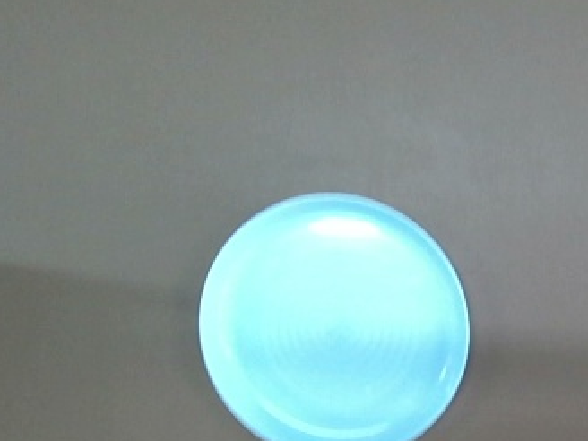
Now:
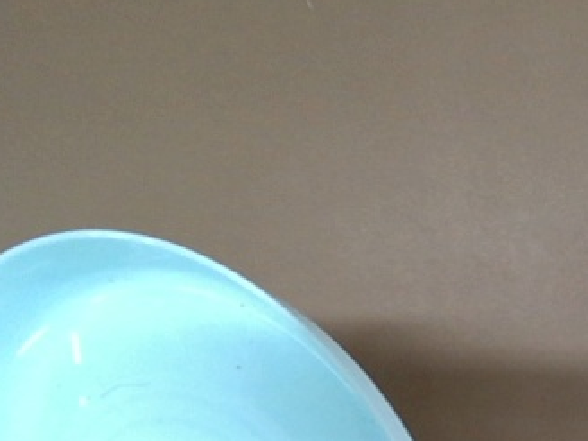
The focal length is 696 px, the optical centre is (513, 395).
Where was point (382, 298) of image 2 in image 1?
[332, 174]
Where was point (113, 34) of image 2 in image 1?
out of view
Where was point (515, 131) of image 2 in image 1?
[438, 46]
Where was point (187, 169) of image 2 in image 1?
[174, 60]
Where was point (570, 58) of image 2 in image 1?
out of view
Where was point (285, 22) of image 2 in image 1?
out of view
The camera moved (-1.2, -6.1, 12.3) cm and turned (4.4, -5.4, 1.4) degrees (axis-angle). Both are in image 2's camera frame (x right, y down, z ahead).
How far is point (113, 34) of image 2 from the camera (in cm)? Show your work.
Same point in image 1: out of view, so can't triangulate
Depth by eye ≈ 35.7 cm
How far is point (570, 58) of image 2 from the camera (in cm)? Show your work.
Same point in image 1: out of view, so can't triangulate
Depth by eye ≈ 35.5 cm
